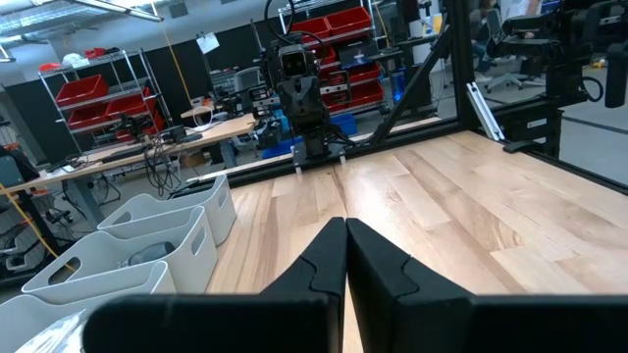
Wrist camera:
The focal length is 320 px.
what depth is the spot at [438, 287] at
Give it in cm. Roughly 6.0 centimeters from the viewpoint.
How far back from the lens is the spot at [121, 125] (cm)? I'd say 253.2 centimeters.
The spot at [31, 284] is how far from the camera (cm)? Roughly 37.4 centimeters.
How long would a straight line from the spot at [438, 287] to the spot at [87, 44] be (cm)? Close to 528.8 centimeters.
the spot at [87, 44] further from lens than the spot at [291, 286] yes
